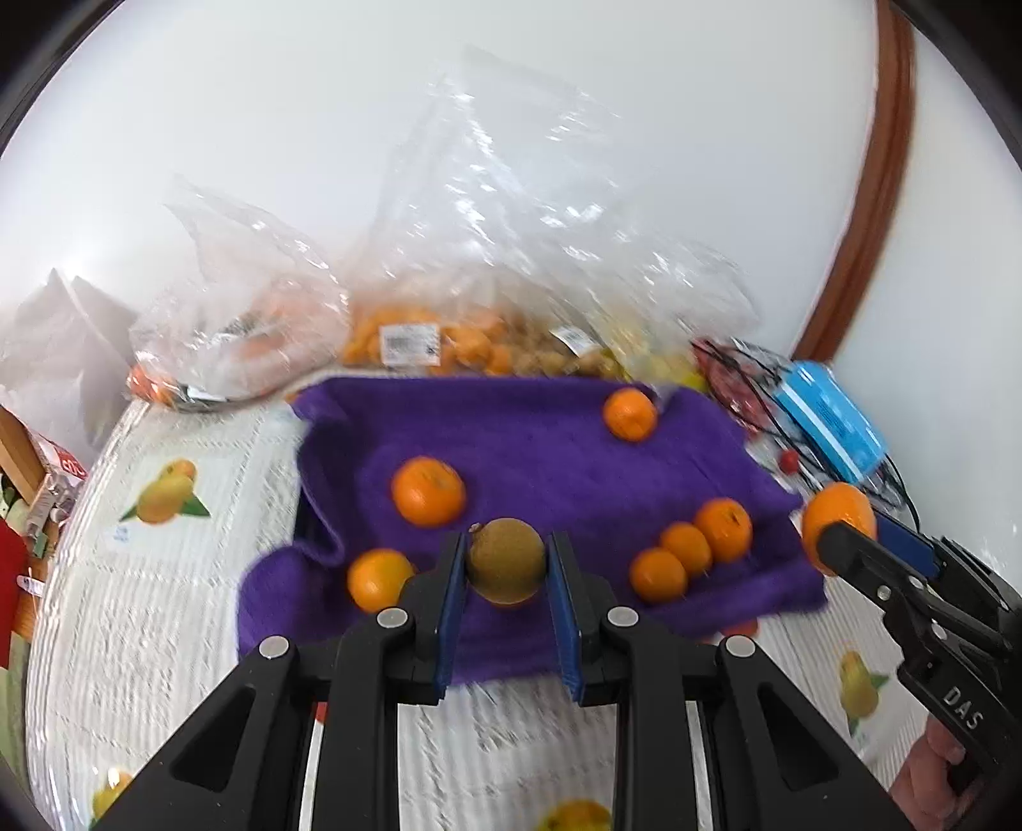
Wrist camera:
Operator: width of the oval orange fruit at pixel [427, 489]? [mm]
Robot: It measures about 41 millimetres.
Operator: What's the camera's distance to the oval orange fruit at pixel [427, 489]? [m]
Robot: 0.218 metres or so.
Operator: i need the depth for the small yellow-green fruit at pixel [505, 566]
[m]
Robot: 0.107 metres, roughly.
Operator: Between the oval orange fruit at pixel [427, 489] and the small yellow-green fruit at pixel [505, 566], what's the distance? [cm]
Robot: ~12.1 centimetres
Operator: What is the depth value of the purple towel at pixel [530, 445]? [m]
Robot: Looks like 0.303 metres.
